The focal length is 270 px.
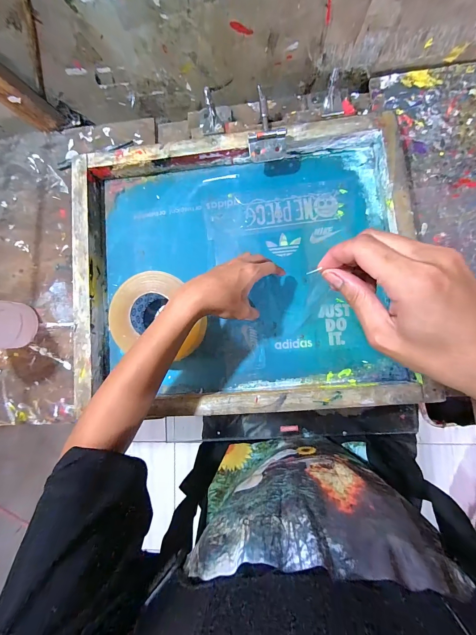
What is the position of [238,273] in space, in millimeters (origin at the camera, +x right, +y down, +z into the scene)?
(1, -57, 361)

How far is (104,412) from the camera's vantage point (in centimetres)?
31.7

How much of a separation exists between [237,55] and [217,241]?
313 millimetres

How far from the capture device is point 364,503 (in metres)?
0.247

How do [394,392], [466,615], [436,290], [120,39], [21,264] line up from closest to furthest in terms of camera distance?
1. [436,290]
2. [466,615]
3. [394,392]
4. [120,39]
5. [21,264]

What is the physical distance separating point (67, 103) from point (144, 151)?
235mm

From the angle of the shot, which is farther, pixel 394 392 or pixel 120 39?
pixel 120 39

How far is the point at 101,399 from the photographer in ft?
1.059

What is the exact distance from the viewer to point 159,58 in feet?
1.511

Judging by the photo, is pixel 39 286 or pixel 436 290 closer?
pixel 436 290

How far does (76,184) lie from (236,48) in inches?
13.89

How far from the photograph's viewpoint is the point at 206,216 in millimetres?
494

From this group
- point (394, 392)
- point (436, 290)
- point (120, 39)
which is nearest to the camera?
point (436, 290)

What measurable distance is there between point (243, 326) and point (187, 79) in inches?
18.21

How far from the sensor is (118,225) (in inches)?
19.81

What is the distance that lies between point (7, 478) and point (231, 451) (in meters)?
0.796

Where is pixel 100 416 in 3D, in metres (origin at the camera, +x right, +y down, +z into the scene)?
(-0.159, 0.114, 0.316)

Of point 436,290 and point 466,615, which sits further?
point 466,615

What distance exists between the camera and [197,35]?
1.418ft

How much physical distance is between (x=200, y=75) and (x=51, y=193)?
0.356 metres

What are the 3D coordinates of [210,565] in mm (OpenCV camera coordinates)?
(-21, 186, 206)

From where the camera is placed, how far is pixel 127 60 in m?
0.464

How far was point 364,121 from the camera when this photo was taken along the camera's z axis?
17.51 inches
